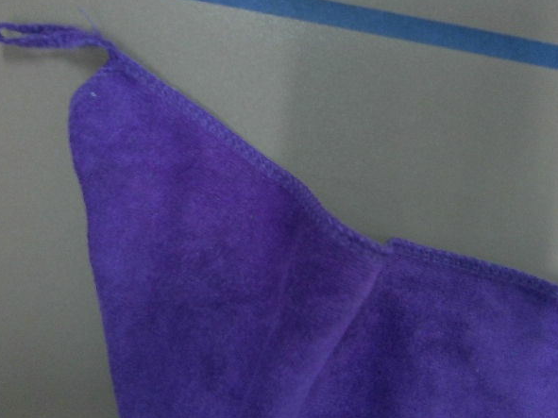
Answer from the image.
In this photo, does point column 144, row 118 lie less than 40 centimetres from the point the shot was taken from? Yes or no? yes
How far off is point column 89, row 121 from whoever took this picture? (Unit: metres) 0.169 metres
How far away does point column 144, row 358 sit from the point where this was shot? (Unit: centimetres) 16.8 centimetres
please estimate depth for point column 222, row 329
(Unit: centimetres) 17.0 centimetres
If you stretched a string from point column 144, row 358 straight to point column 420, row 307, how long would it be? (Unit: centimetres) 10.9 centimetres
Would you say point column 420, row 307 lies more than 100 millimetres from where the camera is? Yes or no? yes
